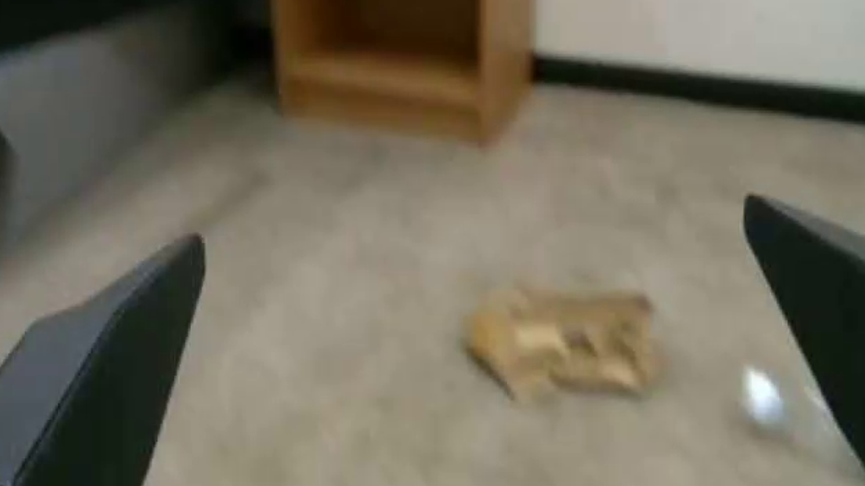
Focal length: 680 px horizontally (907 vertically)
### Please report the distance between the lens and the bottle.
22.7 inches.

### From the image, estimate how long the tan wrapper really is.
6.9 inches.

